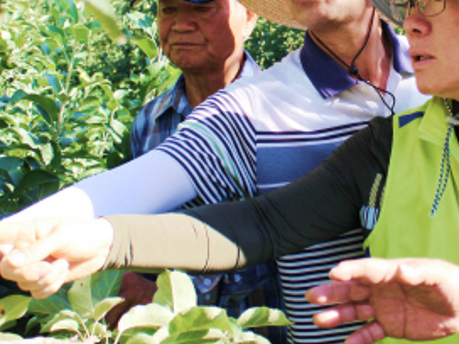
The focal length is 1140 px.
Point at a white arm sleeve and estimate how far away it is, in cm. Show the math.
Position in the image: (120, 191)
Opposite edges: (10, 216), (188, 177)
Apparent size = sqrt((188 - 10)**2 + (216 - 177)**2) = 182 px
Actual size ~ 23.7 cm
Depth = focal length * actual size / apparent size = 1140 * 23.7 / 182 = 148.5 cm
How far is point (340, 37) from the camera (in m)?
1.791
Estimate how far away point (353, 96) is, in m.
1.770
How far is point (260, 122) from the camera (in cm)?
168.0
